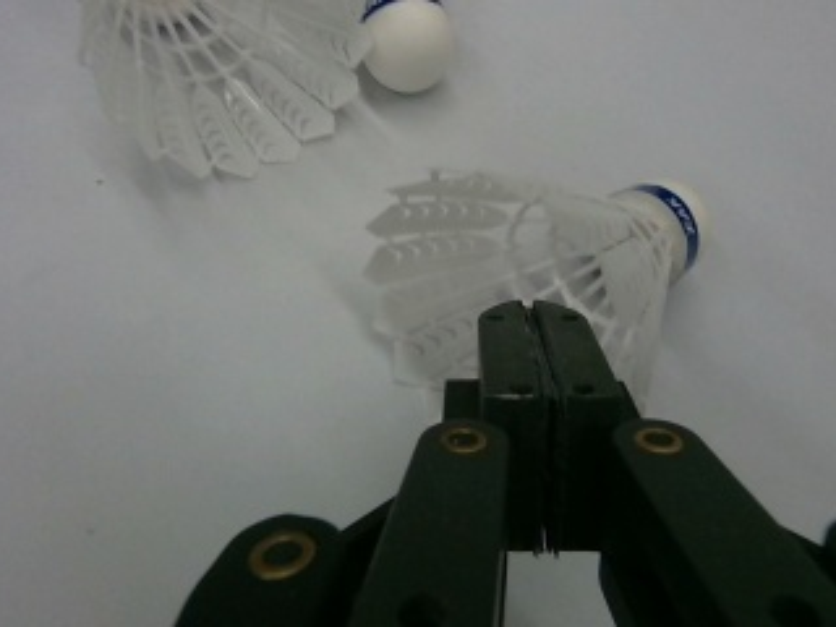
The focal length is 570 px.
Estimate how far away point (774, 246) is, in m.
0.162
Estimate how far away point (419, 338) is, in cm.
12.0
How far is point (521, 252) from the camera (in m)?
0.128
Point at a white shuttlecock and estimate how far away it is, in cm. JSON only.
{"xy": [225, 71], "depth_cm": 15.8}
